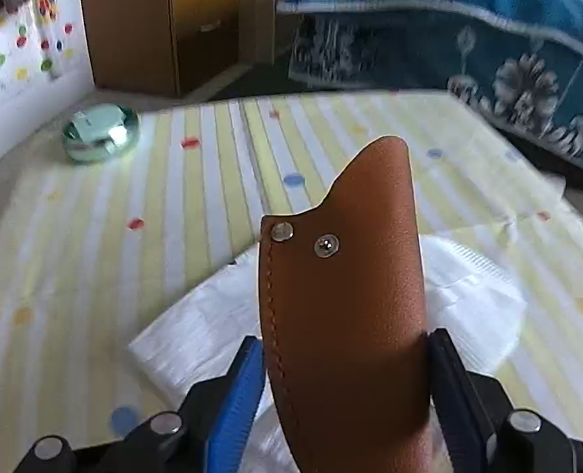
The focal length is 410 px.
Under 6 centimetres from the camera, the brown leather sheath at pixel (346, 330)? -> No
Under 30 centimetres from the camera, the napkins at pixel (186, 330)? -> Yes
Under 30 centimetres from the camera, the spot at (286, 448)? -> Yes
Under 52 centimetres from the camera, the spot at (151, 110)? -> No
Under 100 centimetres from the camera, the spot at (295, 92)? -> Yes
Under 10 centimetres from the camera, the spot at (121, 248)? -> No
